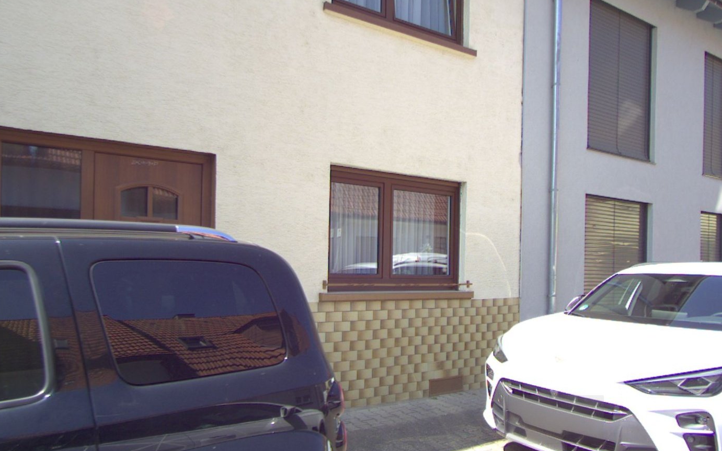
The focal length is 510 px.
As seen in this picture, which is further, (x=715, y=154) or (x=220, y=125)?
(x=715, y=154)

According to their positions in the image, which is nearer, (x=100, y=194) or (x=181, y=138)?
(x=100, y=194)

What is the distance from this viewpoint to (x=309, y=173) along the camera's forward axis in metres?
5.23

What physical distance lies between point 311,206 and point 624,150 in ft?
20.0

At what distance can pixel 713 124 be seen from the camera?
35.6 feet

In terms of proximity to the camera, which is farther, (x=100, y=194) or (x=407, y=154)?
(x=407, y=154)

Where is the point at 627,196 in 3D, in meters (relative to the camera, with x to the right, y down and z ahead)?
(4.33, -0.44, 8.90)

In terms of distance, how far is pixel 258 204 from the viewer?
4900mm

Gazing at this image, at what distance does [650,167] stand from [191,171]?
25.9ft

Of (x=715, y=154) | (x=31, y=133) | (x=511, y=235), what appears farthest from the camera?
(x=715, y=154)

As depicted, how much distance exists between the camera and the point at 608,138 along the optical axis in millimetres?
8707

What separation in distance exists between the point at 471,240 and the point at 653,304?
2.03m

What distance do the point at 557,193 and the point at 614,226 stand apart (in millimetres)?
1605

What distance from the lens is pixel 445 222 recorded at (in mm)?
6615

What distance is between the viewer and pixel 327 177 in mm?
5566

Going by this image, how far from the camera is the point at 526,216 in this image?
7228 mm

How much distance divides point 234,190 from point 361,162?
1.50 m

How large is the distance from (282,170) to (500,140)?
3216mm

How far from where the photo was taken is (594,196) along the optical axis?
330 inches

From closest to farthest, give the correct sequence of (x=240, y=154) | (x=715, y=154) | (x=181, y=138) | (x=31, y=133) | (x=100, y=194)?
1. (x=31, y=133)
2. (x=100, y=194)
3. (x=181, y=138)
4. (x=240, y=154)
5. (x=715, y=154)

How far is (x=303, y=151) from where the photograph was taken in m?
5.20

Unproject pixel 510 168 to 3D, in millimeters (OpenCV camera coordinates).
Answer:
(1945, -711, 7047)

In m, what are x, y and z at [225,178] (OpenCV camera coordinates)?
(-1.25, -0.41, 4.69)
